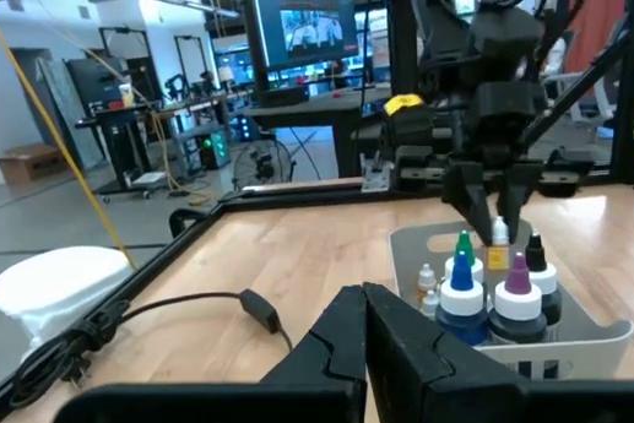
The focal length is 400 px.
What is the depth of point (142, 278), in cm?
55.3
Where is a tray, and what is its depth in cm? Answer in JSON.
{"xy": [590, 348], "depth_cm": 23.0}
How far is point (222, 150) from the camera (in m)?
4.562
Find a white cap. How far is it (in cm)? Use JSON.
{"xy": [461, 302], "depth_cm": 26.0}
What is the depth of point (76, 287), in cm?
110.3
